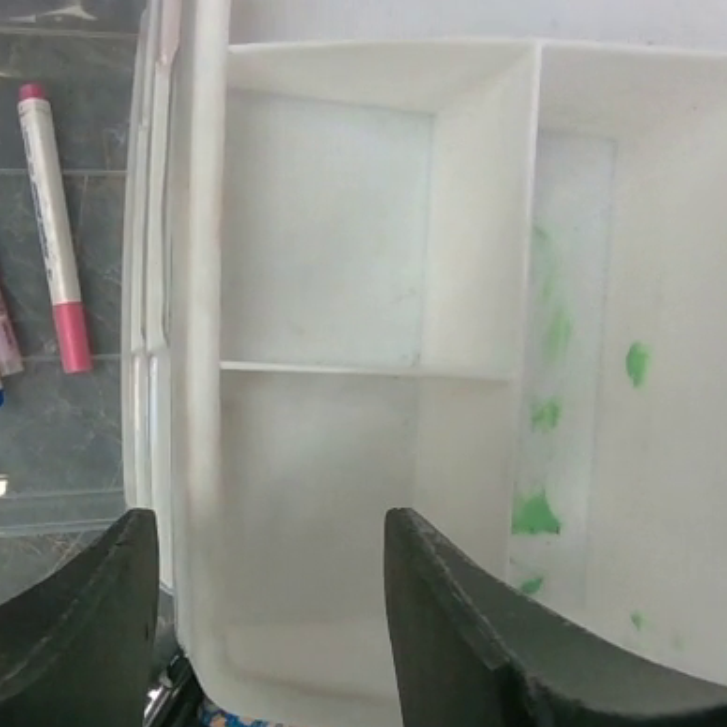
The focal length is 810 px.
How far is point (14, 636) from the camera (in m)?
0.086
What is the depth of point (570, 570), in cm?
21.0
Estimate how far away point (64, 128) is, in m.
0.363
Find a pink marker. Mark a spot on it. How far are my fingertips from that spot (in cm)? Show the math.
Where the fingertips would meet: at (272, 523), depth ≈ 15.0 cm
Pink marker: at (34, 102), depth ≈ 34.7 cm
Forward = object depth - fingertip depth = 34.7 - 15.0 = 19.7 cm
Right of the fingertips ≈ -10.4 cm
Down from the fingertips ≈ -15.9 cm
Distance = sqrt(forward^2 + right^2 + down^2) = sqrt(19.7^2 + (-10.4)^2 + (-15.9)^2) = 27.4 cm
